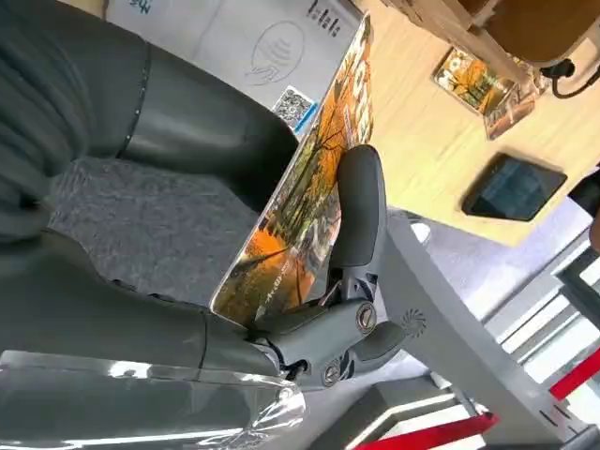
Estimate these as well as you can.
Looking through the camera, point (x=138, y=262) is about 1.27 m away.
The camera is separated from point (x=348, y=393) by 2.82 m.
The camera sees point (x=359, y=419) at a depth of 2.85 m.
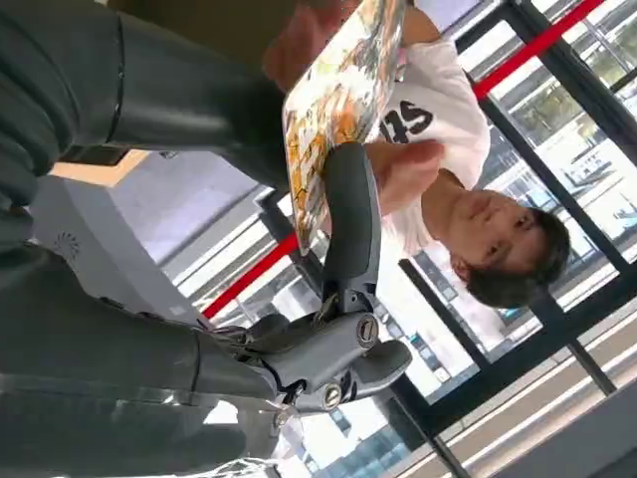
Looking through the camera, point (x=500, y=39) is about 3.02 m away.
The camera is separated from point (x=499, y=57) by 3.02 m.
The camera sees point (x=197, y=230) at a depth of 3.28 m.
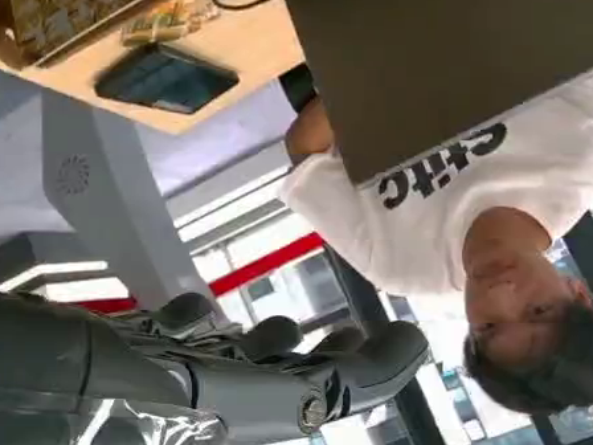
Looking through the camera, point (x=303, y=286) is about 3.76 m away.
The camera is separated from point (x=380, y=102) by 0.30 m.
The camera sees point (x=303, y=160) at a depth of 1.02 m.
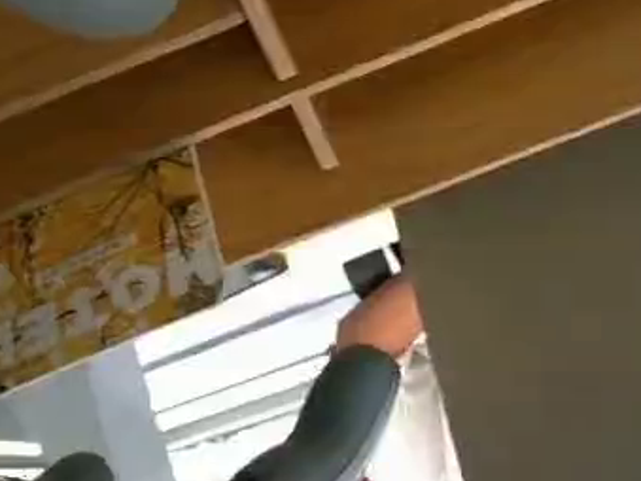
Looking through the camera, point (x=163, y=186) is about 0.16 m away.
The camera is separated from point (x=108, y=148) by 0.17 m.
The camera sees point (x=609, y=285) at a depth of 0.29 m.
